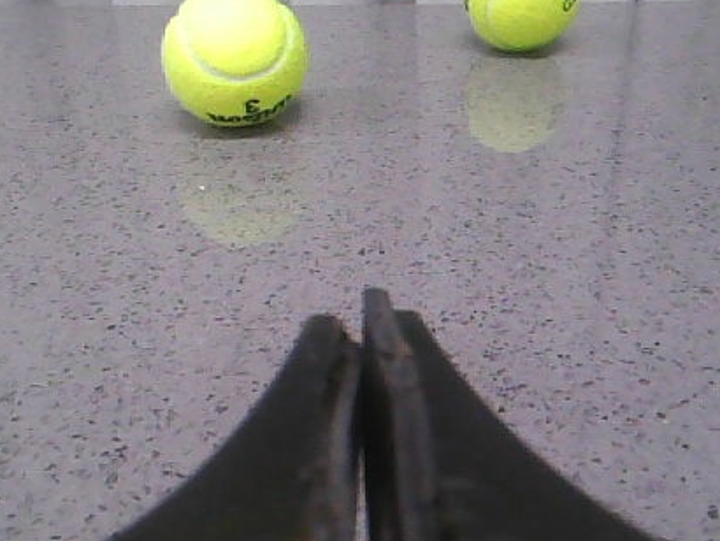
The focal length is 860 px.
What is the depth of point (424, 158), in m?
0.38
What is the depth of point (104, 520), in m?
0.20
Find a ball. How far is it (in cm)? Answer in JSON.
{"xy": [234, 44], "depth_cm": 38.3}
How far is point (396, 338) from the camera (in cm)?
10.9
